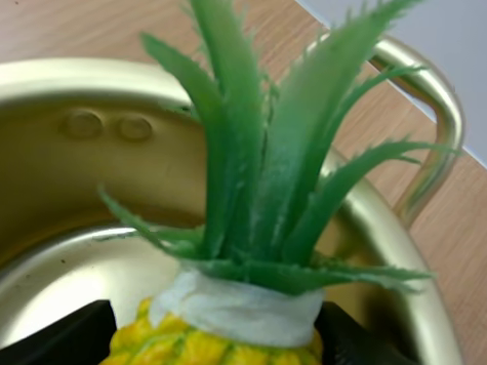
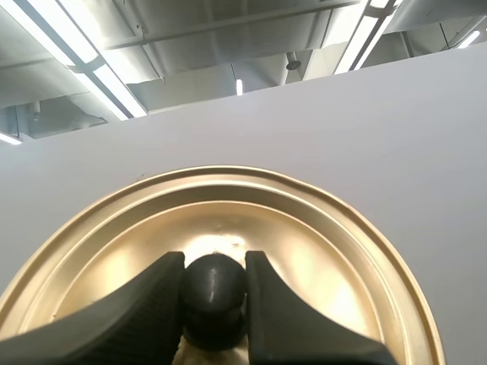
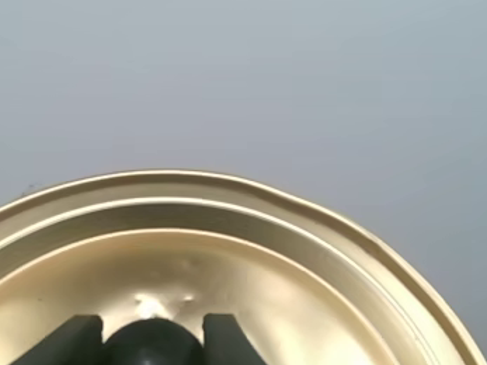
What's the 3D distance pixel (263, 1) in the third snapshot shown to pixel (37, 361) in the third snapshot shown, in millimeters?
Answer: 238
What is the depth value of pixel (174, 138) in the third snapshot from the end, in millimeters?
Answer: 127
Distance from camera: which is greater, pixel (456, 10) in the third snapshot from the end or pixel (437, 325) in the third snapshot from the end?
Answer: pixel (456, 10) in the third snapshot from the end
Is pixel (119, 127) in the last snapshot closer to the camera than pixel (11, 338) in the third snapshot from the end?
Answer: No.
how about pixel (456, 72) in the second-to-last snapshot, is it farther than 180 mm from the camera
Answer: Yes.
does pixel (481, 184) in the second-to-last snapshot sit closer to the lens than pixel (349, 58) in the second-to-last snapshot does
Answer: Yes.
